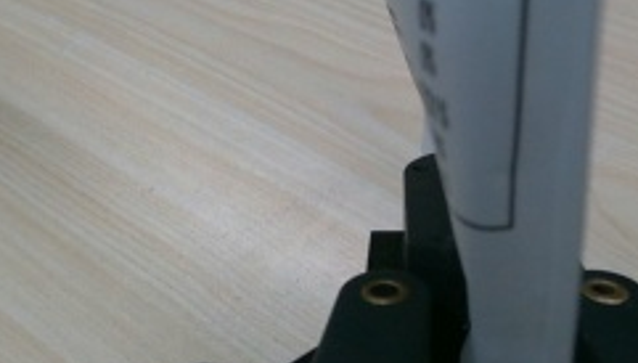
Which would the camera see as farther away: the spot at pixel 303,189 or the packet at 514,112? the spot at pixel 303,189
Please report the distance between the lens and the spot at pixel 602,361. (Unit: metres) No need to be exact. about 0.06 metres
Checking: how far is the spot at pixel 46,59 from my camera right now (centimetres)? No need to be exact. about 26 centimetres
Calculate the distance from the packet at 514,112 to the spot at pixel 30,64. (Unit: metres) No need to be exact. about 0.25 metres
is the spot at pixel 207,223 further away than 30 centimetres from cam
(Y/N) N
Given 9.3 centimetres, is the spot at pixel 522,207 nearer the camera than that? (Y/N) Y
